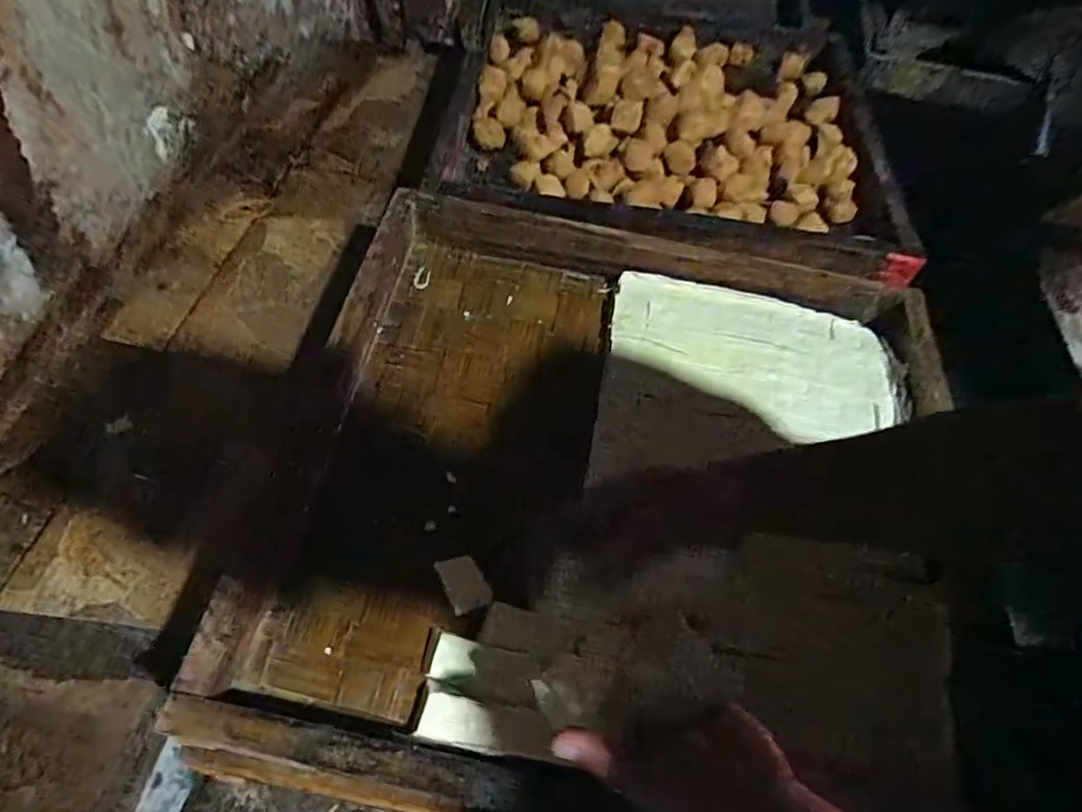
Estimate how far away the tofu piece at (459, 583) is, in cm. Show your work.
Edges: (453, 557), (476, 612)
Physical span: about 4.8 cm
Span in pixels = sqrt((476 - 453)^2 + (612 - 557)^2) = 60 px
Focal length: about 620 px
Depth = focal length * physical span / span in pixels = 620 * 4.8 / 60 = 49.6 cm
